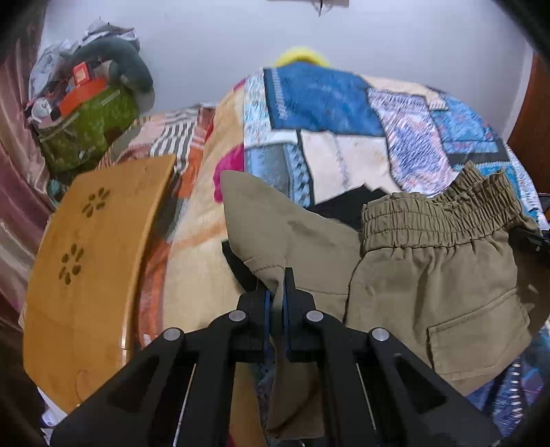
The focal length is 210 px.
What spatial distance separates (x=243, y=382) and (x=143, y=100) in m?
1.45

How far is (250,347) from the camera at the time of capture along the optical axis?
6.3cm

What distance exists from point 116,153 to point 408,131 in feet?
2.41

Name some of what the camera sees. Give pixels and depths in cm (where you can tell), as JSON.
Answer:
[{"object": "khaki pants", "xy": [429, 275], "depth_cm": 12.3}, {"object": "pale wall", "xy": [240, 41], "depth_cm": 77.6}, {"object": "green bag", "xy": [89, 134]}, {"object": "wooden board", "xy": [96, 268]}]

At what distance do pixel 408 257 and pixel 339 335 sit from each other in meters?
0.10

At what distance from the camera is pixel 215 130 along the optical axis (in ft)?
1.26

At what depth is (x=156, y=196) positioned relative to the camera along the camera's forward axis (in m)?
0.30

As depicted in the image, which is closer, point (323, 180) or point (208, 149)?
point (323, 180)

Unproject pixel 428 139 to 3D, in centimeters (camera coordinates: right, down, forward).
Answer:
(31.7, -17.2, 33.1)

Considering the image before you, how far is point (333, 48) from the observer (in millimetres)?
809

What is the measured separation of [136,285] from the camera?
22.3 centimetres

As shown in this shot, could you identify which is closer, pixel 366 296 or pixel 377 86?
pixel 366 296

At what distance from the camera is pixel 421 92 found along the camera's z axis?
0.35 metres

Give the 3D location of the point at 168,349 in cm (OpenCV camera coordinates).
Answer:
(-3.5, 4.1, 5.2)

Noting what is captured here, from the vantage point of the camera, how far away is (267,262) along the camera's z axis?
0.325 feet

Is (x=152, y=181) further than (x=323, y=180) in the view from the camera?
Yes

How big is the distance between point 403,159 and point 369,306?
0.30 m

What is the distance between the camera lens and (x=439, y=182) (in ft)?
0.92
